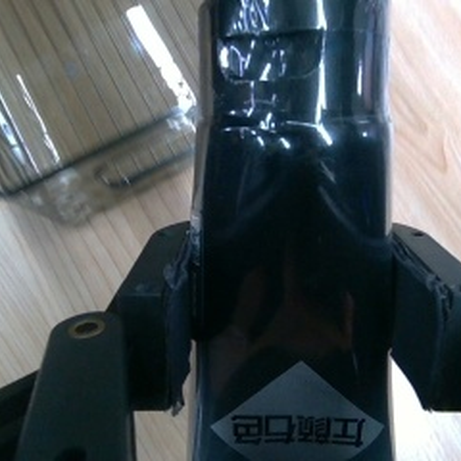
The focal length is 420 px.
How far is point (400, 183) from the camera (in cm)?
23.8
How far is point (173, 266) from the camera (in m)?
0.083
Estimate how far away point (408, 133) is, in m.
0.243
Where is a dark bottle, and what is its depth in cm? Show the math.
Position in the image: (292, 206)
Edge pixels: (193, 230), (387, 230)
Size in the image = 387 - 193 = 194 px
Real size ~ 4.0 cm
Distance from the camera = focal length * real size / size in the image = 420 * 4.0 / 194 = 8.7 cm
